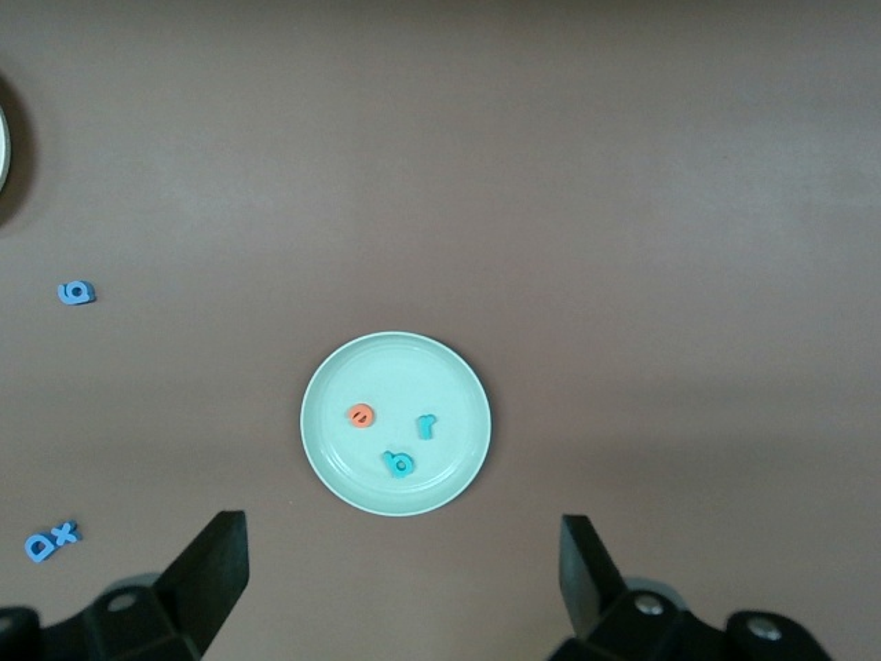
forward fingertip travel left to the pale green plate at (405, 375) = 16 inches.
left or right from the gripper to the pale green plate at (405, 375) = Left.
